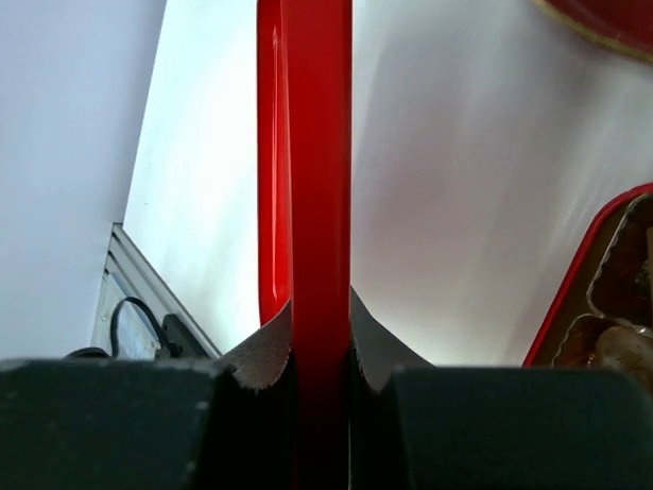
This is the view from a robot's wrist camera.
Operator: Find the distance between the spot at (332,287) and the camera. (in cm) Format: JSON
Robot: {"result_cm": 8.3}
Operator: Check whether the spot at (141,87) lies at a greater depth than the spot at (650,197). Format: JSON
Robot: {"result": true}
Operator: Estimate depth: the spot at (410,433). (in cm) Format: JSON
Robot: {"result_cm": 3.3}
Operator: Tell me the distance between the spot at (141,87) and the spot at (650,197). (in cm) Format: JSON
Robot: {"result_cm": 57.3}
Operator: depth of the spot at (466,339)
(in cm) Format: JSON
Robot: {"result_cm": 22.0}
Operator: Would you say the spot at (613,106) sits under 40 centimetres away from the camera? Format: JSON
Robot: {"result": true}
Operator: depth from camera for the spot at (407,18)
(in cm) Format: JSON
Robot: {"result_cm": 25.0}
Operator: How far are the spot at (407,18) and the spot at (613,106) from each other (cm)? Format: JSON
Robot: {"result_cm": 13.1}
